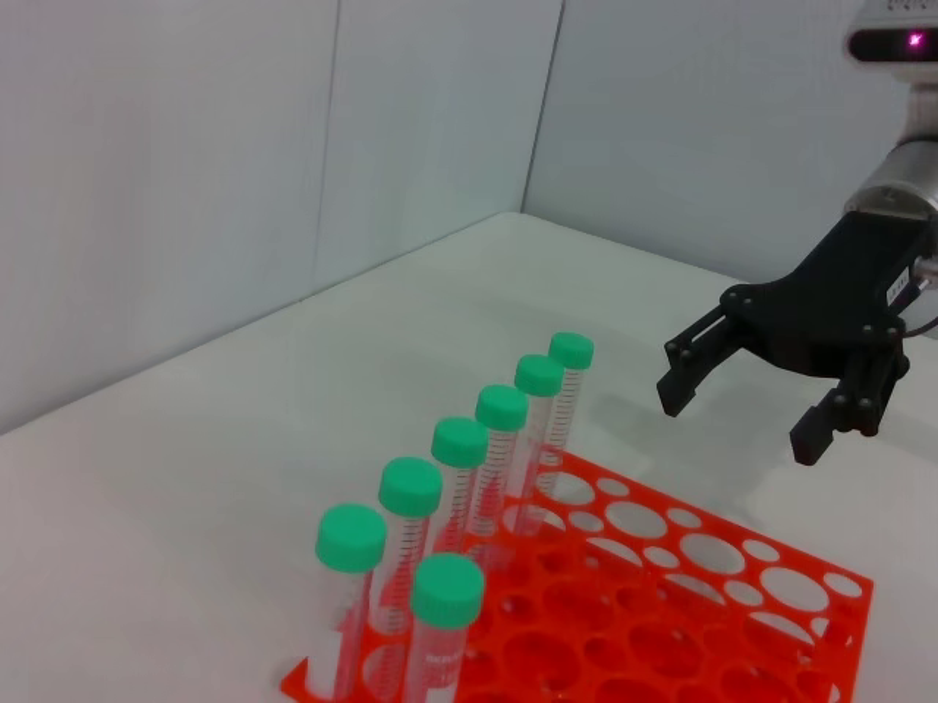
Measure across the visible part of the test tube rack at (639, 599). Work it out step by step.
Actual size ≈ 14.4 cm
Edges: (492, 574), (860, 646)
Apparent size = √((860 - 492)² + (646 - 574)²) = 375 px
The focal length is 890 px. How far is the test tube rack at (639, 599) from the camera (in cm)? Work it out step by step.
Distance = focal length × actual size / apparent size = 890 × 14.4 / 375 = 34.2 cm
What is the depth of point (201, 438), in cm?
50.0
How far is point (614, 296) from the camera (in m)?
0.811
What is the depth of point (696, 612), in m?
0.365
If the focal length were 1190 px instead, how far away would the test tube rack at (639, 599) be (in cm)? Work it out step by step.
Distance = focal length × actual size / apparent size = 1190 × 14.4 / 375 = 45.7 cm
